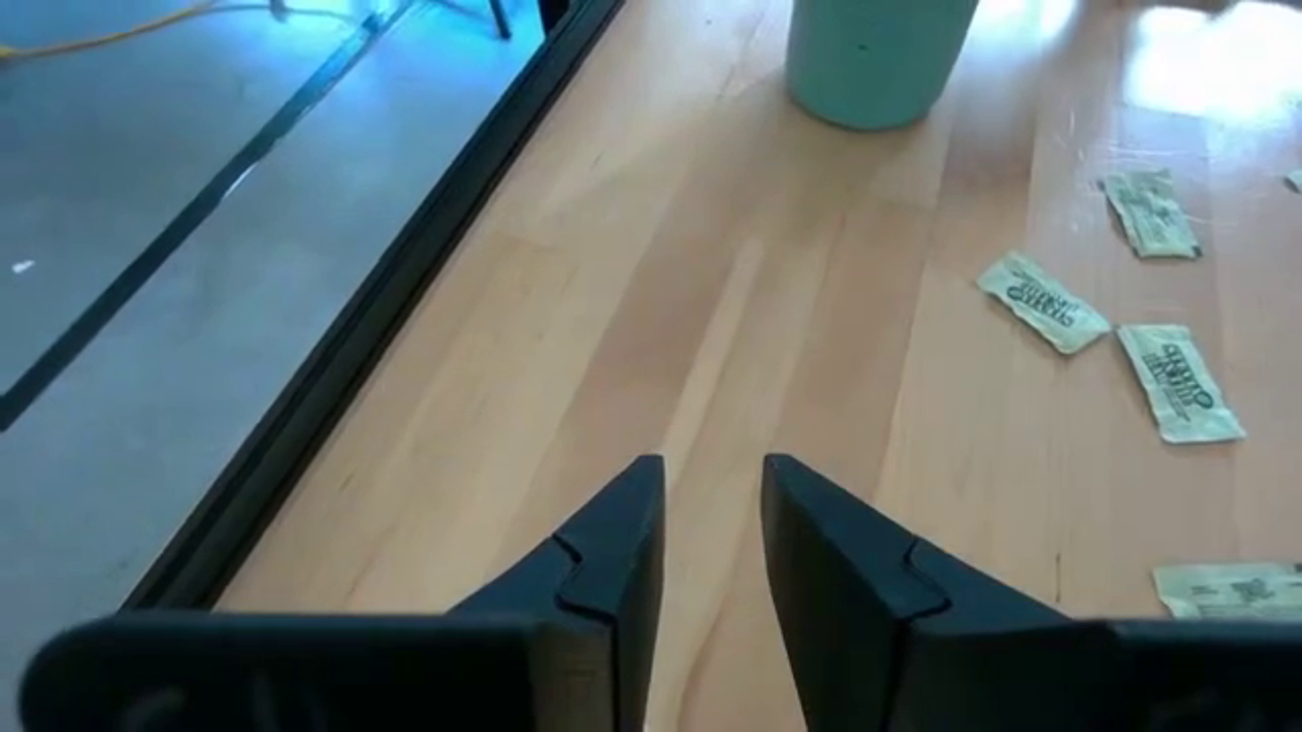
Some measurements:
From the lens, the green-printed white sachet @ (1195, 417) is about 29 centimeters away.
